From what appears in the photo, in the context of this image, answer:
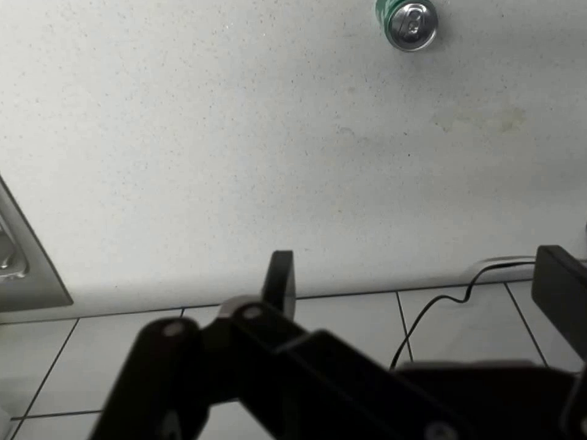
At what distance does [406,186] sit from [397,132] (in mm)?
95

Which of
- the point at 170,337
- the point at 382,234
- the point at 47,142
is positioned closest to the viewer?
the point at 170,337

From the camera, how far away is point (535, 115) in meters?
0.617

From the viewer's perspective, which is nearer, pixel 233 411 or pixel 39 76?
pixel 39 76

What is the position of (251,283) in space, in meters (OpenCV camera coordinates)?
(-0.075, 0.116, 0.827)

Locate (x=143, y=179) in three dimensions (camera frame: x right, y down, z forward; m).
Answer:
(-0.227, -0.062, 0.705)

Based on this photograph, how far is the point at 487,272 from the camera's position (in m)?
0.794

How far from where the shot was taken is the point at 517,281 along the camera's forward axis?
0.808 meters

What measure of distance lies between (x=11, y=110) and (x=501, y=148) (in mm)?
700

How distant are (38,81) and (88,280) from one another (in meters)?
0.363

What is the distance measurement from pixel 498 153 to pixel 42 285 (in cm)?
81.2

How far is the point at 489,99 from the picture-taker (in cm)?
60.5

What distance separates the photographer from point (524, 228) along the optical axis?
28.96 inches

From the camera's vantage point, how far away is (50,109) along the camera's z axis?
0.641 metres

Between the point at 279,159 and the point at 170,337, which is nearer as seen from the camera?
the point at 170,337

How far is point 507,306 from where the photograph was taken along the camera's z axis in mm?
768

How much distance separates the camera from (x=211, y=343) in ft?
0.374

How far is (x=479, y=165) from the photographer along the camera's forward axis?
2.194 feet

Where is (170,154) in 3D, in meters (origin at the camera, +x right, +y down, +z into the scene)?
(-0.180, -0.097, 0.676)

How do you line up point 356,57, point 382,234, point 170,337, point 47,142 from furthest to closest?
point 382,234 → point 47,142 → point 356,57 → point 170,337

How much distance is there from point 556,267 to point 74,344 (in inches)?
34.02

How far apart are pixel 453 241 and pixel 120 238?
22.29 inches

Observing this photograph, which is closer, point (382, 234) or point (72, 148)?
point (72, 148)
